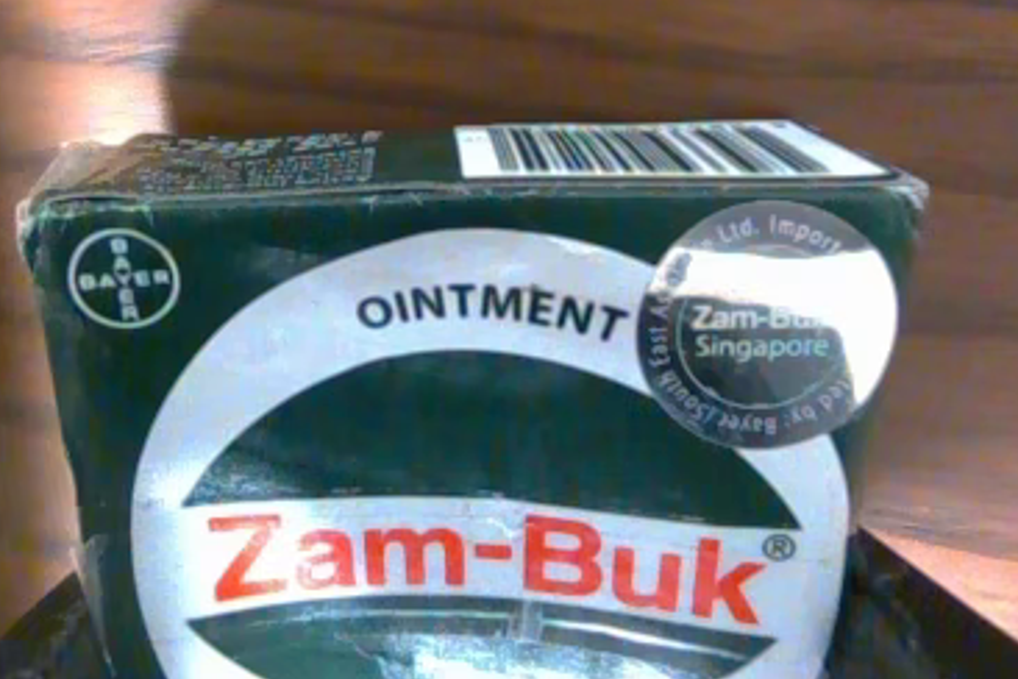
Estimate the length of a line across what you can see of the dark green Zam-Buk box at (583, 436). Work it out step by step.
Actual span ~ 6.0 cm
Endpoints: (65, 436), (863, 436)
Apparent span = 863 - 65 = 798 px
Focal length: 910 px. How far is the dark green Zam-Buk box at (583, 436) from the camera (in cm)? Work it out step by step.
Distance = focal length * actual span / apparent span = 910 * 6.0 / 798 = 6.8 cm
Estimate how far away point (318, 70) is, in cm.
8.5
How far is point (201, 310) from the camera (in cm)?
6.4
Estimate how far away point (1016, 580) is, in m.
0.098
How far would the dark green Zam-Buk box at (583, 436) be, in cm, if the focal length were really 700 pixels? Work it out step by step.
Distance = focal length * actual span / apparent span = 700 * 6.0 / 798 = 5.3 cm
